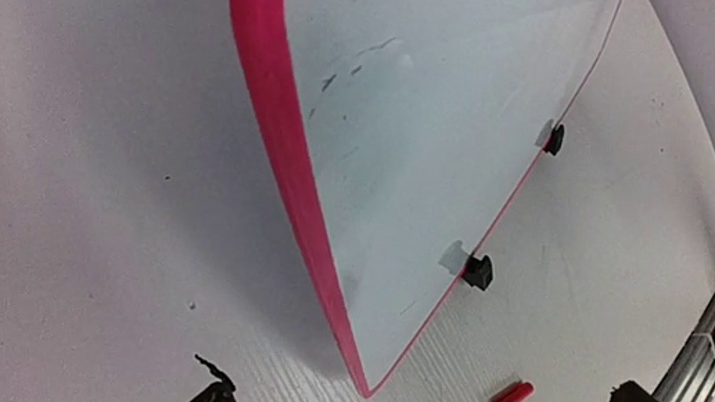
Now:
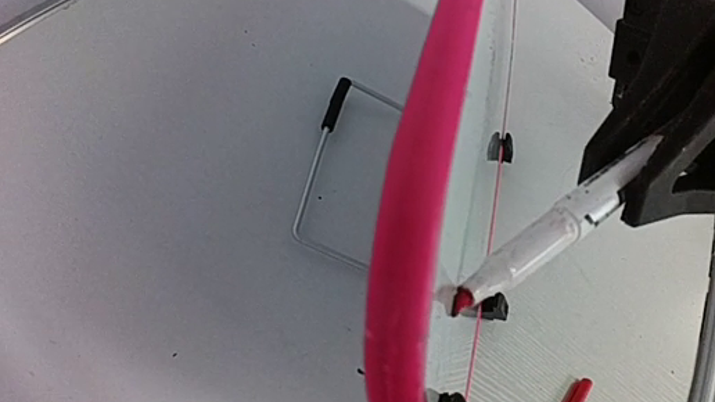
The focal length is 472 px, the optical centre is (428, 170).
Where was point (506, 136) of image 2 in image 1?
[559, 127]
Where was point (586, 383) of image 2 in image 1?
[527, 388]
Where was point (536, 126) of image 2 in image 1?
[587, 136]
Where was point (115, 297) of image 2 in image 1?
[138, 103]
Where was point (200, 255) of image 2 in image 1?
[233, 101]
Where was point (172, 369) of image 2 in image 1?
[158, 189]
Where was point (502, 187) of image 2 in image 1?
[532, 173]
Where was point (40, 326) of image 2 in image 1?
[57, 99]
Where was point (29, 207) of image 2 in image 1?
out of view
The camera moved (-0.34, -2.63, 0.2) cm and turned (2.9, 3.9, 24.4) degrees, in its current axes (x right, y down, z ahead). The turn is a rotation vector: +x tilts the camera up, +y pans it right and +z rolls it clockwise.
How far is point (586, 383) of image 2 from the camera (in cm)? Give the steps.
In image 1: (527, 388)
Lens distortion: too large to triangulate
Depth by eye ≈ 35.8 cm
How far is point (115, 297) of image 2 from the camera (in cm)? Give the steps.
In image 1: (138, 103)
Lens distortion: too large to triangulate
Depth by eye ≈ 24.6 cm
